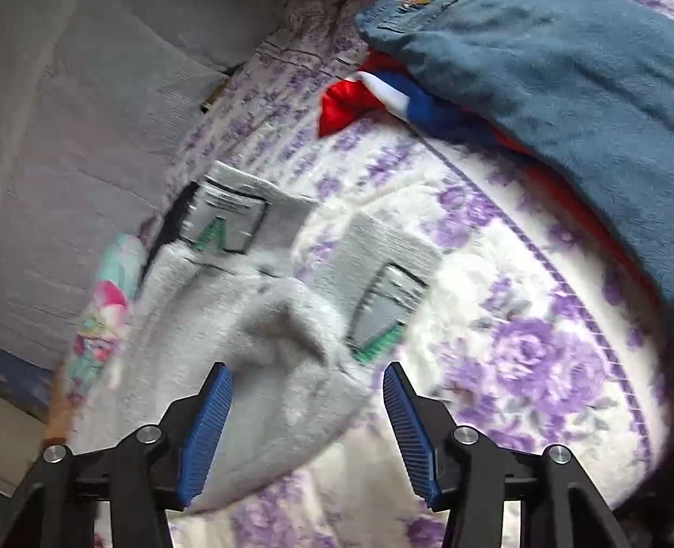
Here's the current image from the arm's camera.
please estimate depth for point (251, 273)
Answer: 224 mm
Estimate how far from the lens the pants at (282, 349) is.
Answer: 193 mm
Could you tell me how far apart the pants at (282, 349) and point (274, 108) really are?
Answer: 562 mm
distance camera point (274, 108)
Answer: 604 mm
Point (358, 121): more than 500 mm from the lens or not? Reply YES or NO.
Answer: NO
Tell me the distance from the viewpoint to point (566, 343).
Answer: 103 mm
